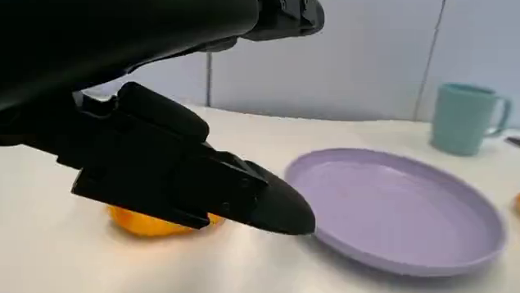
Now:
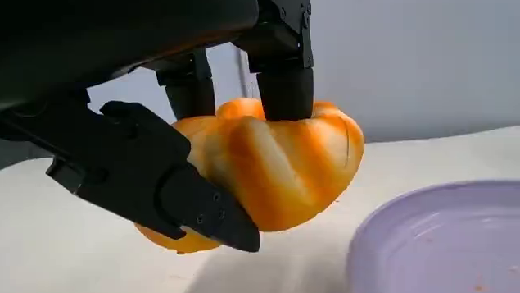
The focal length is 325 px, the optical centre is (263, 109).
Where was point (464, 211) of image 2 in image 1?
[341, 163]
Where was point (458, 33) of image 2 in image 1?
[363, 53]
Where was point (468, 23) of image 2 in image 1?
[370, 48]
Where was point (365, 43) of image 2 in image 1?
[303, 48]
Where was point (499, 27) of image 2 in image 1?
[387, 55]
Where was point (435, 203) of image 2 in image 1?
[328, 158]
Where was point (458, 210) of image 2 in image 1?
[338, 163]
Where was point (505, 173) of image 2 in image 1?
[369, 147]
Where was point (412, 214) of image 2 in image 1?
[315, 162]
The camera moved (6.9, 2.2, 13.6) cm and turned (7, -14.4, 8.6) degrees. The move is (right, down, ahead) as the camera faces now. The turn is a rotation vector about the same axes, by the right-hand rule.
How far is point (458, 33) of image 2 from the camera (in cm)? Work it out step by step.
Same point in image 1: (363, 53)
Lens distortion: small
With the camera's turn undone = (363, 53) rotated by (-7, 14.4, -8.6) degrees = (451, 67)
Disparity in y = 67 - 33 = 34 px
Pixels from centre = 67 - 109 = -42 px
Depth = (focal length × move down - pixels from centre × move ahead) / disparity = (325 × 2.2 - (-42) × 13.6) / 34 = (715 - (-571.2)) / 34 = 1286.2 / 34 = 37.8 cm
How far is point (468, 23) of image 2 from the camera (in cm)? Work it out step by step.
Same point in image 1: (370, 48)
Lens distortion: small
With the camera's turn undone = (370, 48) rotated by (-7, 14.4, -8.6) degrees = (458, 60)
Disparity in y = 60 - 23 = 37 px
Pixels from centre = 60 - 109 = -49 px
Depth = (focal length × move down - pixels from centre × move ahead) / disparity = (325 × 2.2 - (-49) × 13.6) / 37 = (715 - (-666.4)) / 37 = 1381.4 / 37 = 37.3 cm
